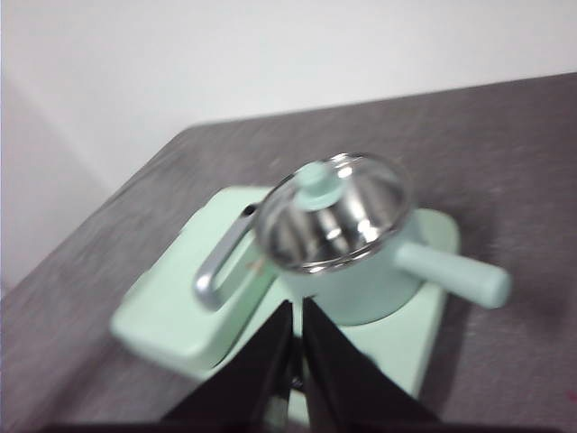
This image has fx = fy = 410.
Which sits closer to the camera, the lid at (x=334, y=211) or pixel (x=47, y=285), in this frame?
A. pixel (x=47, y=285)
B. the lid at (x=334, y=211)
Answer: B.
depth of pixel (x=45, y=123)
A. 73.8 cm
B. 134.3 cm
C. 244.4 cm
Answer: B.
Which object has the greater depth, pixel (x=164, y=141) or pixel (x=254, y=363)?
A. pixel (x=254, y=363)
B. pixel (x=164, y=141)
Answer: B.
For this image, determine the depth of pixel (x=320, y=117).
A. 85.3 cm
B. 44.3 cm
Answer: A.
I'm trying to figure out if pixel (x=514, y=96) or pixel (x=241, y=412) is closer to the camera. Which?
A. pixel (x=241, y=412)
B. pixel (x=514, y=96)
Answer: A.
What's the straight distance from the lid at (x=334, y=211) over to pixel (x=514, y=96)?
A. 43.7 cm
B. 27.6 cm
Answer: A.
